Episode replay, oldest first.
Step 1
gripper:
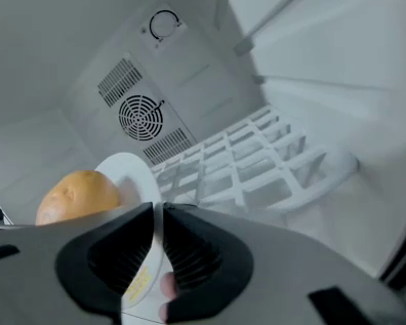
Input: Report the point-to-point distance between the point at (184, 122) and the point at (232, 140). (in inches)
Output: 3.7
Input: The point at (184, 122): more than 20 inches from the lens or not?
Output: no
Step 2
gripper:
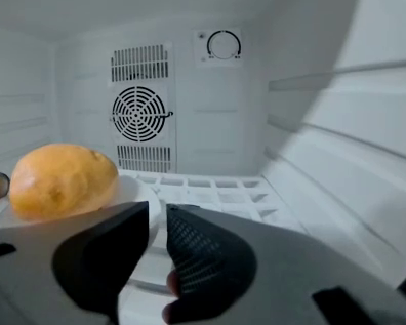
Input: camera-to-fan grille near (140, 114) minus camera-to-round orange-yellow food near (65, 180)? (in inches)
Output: 4.3
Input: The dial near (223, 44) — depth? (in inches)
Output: 6.7
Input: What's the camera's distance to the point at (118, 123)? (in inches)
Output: 7.6
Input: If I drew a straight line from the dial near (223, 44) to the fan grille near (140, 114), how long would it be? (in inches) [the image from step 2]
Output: 5.8
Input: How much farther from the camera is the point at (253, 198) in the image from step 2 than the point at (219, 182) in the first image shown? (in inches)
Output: 1.7
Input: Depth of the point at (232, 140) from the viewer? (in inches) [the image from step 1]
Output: 7.4
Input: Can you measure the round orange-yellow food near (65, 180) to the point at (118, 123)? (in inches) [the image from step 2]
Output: 5.5
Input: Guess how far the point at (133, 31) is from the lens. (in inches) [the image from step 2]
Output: 5.9
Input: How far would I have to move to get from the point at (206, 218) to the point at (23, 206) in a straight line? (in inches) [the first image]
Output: 10.9
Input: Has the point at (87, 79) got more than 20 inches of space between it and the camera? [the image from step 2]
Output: no
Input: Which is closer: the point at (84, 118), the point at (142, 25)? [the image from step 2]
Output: point at (142, 25)
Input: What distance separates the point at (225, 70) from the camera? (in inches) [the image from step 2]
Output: 7.3
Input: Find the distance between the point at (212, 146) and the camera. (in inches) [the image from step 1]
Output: 8.0
